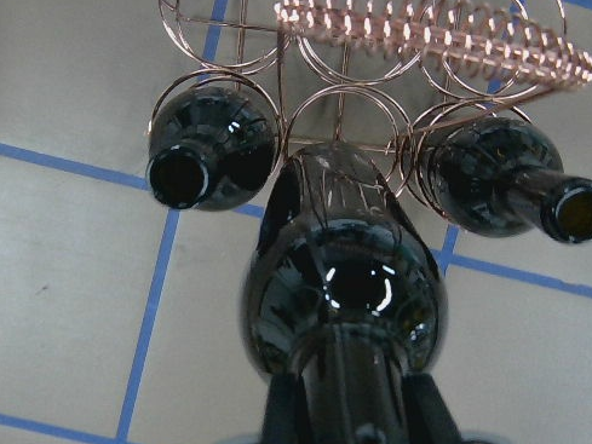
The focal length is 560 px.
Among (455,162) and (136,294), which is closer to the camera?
(455,162)

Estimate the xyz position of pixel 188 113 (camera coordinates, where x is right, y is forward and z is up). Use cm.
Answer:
(-5.7, 29.8, 5.8)

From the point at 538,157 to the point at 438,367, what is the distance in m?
0.266

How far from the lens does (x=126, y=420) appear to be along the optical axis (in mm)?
515

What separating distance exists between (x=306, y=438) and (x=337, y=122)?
14.30 inches

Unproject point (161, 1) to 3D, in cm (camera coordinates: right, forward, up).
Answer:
(-10.8, 44.7, 17.8)

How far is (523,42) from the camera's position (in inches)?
6.42

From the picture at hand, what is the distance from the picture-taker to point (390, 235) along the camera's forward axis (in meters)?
0.184

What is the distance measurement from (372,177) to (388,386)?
0.131m

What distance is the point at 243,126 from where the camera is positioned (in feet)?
0.980

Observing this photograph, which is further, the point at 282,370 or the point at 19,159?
the point at 19,159

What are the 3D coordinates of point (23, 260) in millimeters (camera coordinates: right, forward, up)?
(-233, 489, -33)

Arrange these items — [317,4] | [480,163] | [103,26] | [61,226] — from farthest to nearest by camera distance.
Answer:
[61,226], [103,26], [480,163], [317,4]

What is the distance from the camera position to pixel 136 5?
451mm

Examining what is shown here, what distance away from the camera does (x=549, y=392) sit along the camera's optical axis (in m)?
0.513

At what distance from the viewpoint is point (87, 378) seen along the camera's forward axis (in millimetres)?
508

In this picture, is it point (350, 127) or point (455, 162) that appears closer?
point (455, 162)

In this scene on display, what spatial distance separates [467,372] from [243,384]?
203mm

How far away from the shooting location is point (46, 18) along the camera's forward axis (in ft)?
1.485

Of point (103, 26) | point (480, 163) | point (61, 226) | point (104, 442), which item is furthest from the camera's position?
point (104, 442)

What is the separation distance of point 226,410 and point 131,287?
141mm

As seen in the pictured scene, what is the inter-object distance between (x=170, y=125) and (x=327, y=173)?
0.101 m

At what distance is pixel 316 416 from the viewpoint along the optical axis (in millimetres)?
129
